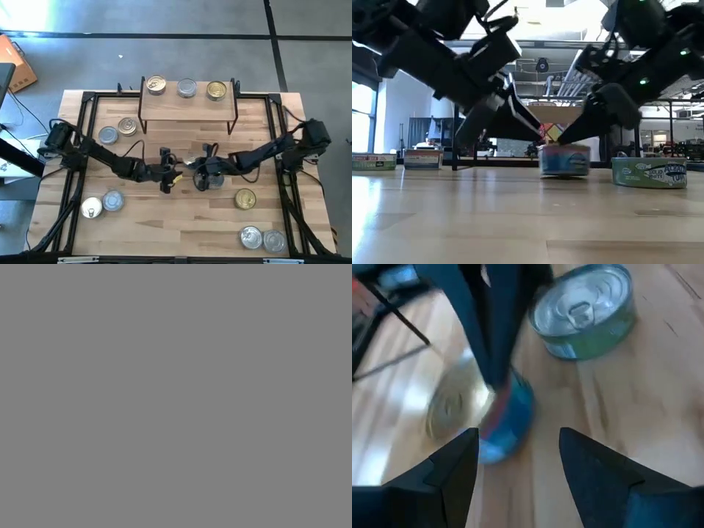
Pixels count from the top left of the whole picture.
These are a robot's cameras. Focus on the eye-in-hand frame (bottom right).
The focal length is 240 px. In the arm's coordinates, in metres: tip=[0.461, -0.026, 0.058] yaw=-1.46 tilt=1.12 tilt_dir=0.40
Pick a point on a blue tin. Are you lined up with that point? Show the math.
Blue tin: at (509, 414)
Going straight down, the gripper lands at: (569, 483)
Error right in the picture ~ -0.021 m
Error up in the picture ~ 0.040 m
Picture right, in the arm's axes = (cos(yaw), sin(yaw)) = (cos(-1.46), sin(-1.46)) = (0.111, -0.994)
Picture up, in the arm's axes = (-sin(yaw), cos(yaw)) = (0.994, 0.111)
Move = error right * picture right + error up * picture up = -0.021 * (0.111, -0.994) + 0.040 * (0.994, 0.111) = (0.037, 0.025) m
New position = tip + move = (0.461, -0.026) + (0.037, 0.025) = (0.498, -0.001) m
Distance to move = sqrt(0.037**2 + 0.025**2) = 0.045 m
Lined up (within 0.02 m)? 0.045 >= 0.02, so no
